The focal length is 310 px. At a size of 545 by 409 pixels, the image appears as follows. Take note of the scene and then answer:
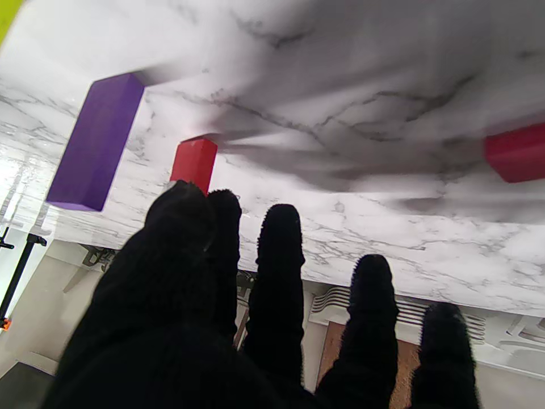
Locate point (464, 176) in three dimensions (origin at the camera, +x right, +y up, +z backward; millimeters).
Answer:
(69, 10, -112)

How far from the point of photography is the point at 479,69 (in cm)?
6.9

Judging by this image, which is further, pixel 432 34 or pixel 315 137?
pixel 315 137

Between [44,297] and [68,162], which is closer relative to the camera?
[68,162]

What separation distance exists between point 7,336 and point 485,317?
105.0 cm

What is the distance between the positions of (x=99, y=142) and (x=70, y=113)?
5.4 cm

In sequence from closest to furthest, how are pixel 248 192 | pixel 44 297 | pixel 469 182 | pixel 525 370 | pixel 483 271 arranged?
pixel 469 182, pixel 248 192, pixel 483 271, pixel 525 370, pixel 44 297

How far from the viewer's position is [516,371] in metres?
0.401

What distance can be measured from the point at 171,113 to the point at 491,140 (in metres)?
0.101

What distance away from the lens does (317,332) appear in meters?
0.533

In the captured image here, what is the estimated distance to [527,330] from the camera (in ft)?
1.359

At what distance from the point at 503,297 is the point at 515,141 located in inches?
12.37

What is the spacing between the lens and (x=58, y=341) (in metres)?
0.788

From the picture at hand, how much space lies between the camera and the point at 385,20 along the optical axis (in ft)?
0.206

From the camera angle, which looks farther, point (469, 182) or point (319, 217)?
point (319, 217)

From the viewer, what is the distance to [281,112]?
9.9cm

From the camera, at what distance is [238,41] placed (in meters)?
0.075

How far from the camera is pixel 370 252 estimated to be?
25.1cm

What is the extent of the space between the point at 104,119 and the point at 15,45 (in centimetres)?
3.6

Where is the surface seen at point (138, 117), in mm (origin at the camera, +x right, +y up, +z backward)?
(-51, 33, -119)

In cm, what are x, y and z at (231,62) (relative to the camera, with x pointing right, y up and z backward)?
(-1.1, 3.7, -8.3)

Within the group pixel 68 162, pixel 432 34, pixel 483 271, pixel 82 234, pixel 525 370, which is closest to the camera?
pixel 432 34

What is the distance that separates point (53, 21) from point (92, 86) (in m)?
0.023
